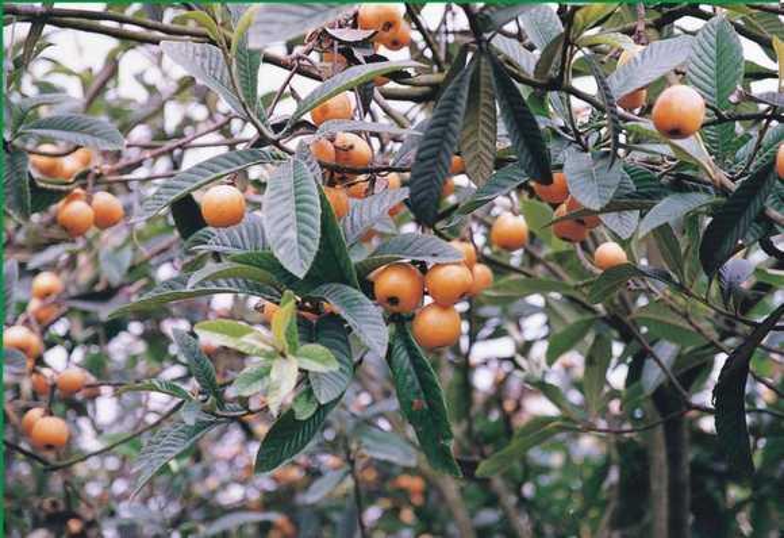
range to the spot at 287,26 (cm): 99.0
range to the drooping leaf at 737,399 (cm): 126.9
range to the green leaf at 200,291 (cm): 116.4
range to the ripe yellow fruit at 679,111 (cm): 109.5
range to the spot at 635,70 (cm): 117.4
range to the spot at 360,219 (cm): 120.4
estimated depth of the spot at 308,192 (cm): 111.0
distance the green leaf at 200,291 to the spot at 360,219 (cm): 14.1
